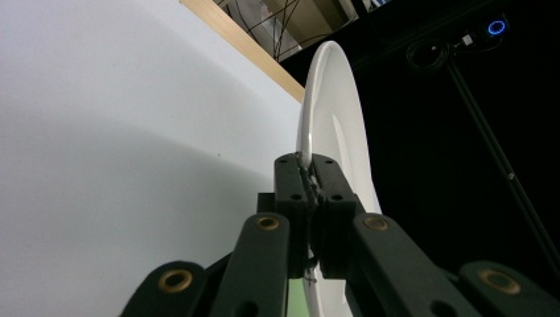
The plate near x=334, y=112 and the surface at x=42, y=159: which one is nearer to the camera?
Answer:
the surface at x=42, y=159
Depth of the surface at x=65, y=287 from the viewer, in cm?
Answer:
13.3 cm
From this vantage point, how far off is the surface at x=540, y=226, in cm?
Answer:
101.2 cm
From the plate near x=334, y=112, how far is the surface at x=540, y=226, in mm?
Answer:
1208 mm
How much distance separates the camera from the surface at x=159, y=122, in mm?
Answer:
215 mm
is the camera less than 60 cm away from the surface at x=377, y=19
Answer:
no
